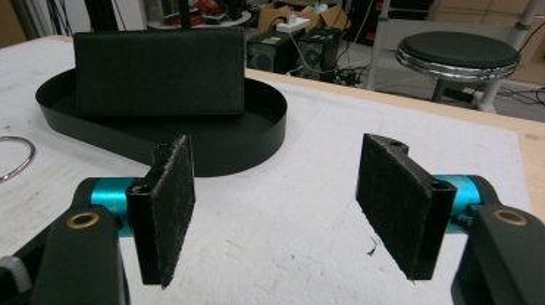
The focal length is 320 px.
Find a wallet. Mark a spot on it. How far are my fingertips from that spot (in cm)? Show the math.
Where the fingertips would meet: pixel (276, 194), depth ≈ 11.2 cm
Wallet: pixel (153, 72), depth ≈ 34.3 cm
Ahead = object depth − fingertip depth = 34.3 − 11.2 = 23.1 cm
Right of the fingertips ≈ -11.4 cm
Down from the fingertips ≈ -11.8 cm
Total distance = √(ahead² + right² + down²) = √(23.1² + (-11.4)² + (-11.8)²) = 28.3 cm
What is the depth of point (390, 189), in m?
0.092
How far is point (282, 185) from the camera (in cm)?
26.6
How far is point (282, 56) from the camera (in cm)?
158.6
